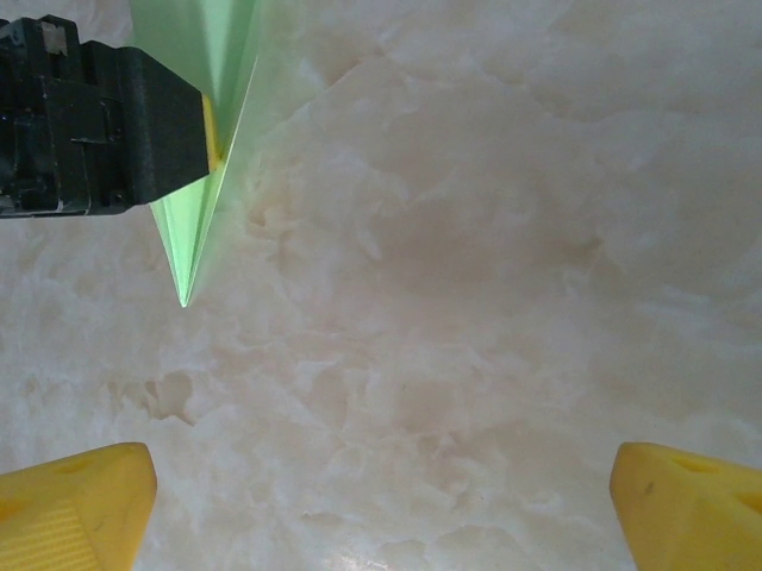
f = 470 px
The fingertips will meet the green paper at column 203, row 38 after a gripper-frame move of 95 mm to the left, 86 mm up and 215 mm forward.
